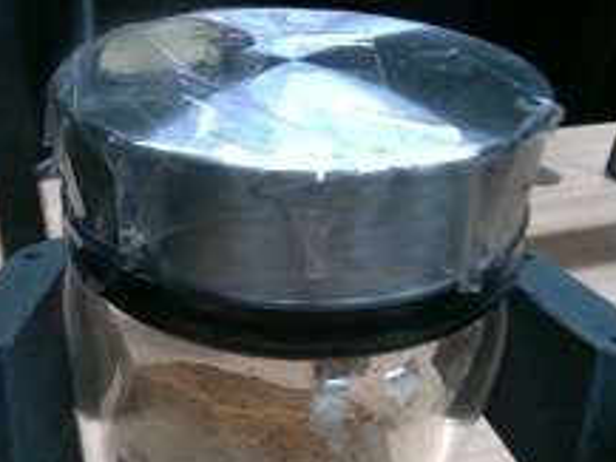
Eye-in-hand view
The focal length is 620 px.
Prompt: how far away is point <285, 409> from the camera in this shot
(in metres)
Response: 0.068 m

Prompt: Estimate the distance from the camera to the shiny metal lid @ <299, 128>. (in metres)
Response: 0.063 m

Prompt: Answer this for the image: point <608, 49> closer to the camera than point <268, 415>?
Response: no

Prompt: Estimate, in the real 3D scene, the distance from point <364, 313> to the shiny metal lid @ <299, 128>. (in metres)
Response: 0.020 m

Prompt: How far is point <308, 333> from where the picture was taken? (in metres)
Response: 0.063 m

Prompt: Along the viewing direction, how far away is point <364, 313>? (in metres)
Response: 0.064 m

